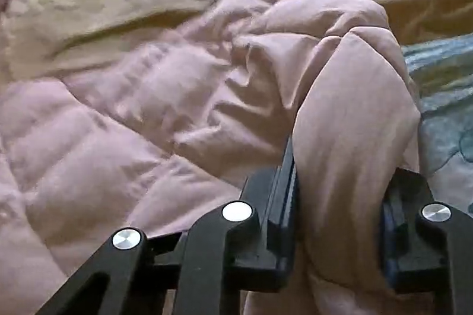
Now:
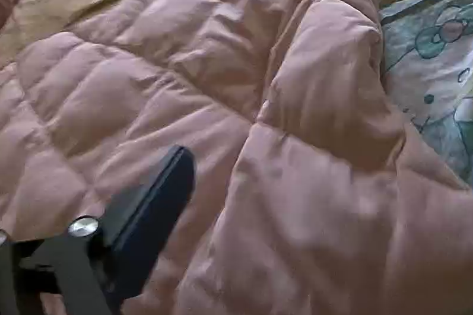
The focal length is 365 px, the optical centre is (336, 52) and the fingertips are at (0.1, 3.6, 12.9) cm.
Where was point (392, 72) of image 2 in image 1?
[437, 176]
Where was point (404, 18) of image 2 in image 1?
[448, 114]
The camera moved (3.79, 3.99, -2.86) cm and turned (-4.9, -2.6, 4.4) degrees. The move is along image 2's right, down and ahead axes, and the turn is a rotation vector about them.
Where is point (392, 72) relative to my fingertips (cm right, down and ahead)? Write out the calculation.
In image 1: (437, 176)
Lens distortion: too large to triangulate
Depth ≈ 23.8 cm
Right of the camera = (x - centre x) × depth / focal length = (392 - 336) × 23.8 / 365 = 3.7 cm
Down from the camera = (y - centre y) × depth / focal length = (72 - 52) × 23.8 / 365 = 1.3 cm
From the fingertips = (right, down, depth) - fingertips = (3.7, 1.3, 23.8) - (0.1, 3.6, 12.9) = (3.6, -2.3, 10.9) cm
Is that point where the fingertips would close? no
